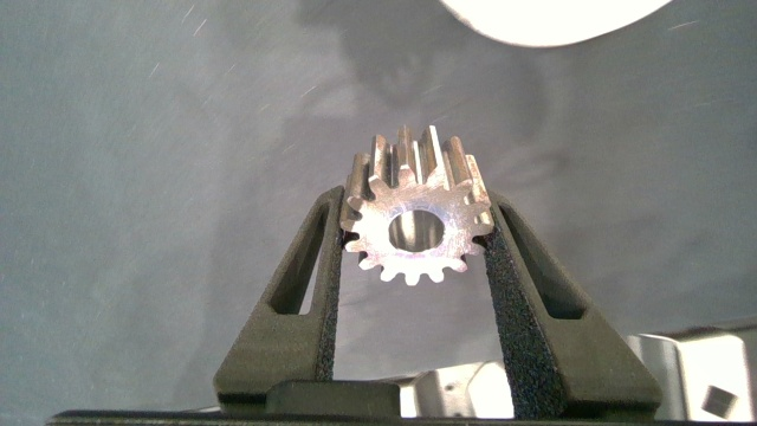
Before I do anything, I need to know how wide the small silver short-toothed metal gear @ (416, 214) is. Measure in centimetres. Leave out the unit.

3.9

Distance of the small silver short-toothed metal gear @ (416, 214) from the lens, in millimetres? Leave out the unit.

107

